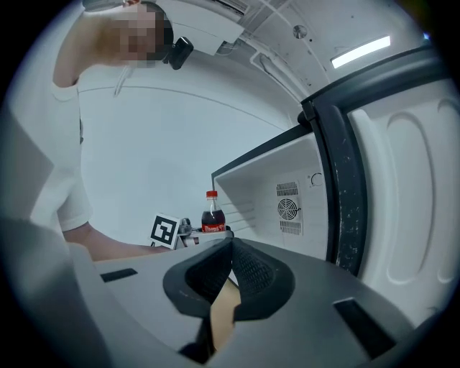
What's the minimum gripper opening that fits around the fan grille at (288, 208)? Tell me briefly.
I'd put it at 80 mm.
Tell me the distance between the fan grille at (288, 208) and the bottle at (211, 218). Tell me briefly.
Just about 279 mm.
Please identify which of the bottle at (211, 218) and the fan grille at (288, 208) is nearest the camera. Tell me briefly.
The bottle is in front.
